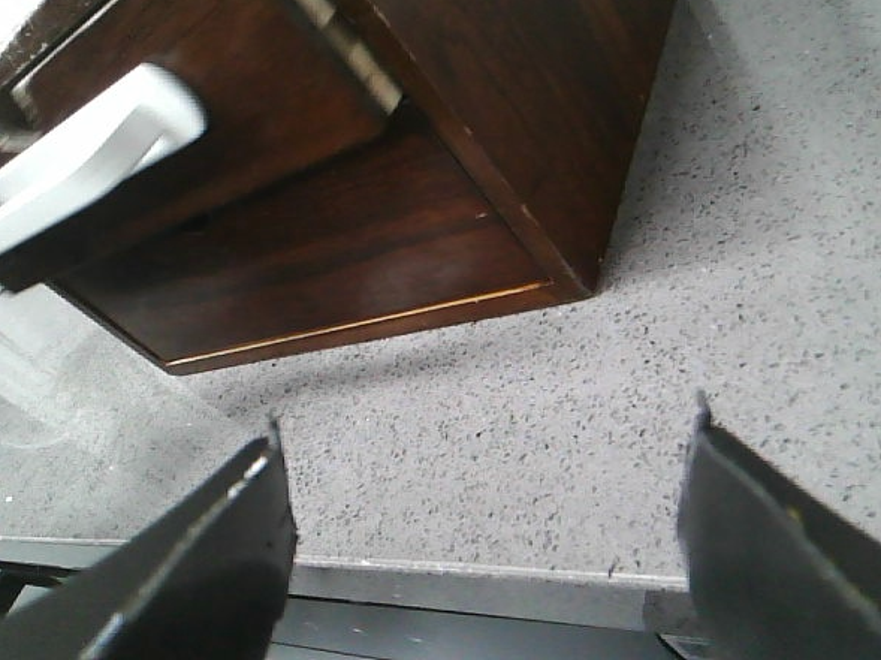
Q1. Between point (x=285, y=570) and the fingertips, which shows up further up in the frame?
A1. The fingertips are further up in the frame.

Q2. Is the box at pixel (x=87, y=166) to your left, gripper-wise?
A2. Yes

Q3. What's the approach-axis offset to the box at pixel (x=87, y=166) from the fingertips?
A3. About 0.152 meters along the axis.

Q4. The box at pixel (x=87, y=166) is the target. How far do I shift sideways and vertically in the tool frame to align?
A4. You'd move 0.132 meters to the left and 0.020 meters up.

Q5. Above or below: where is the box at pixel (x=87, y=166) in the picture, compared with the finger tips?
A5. The box at pixel (x=87, y=166) appears above the finger tips in the picture.

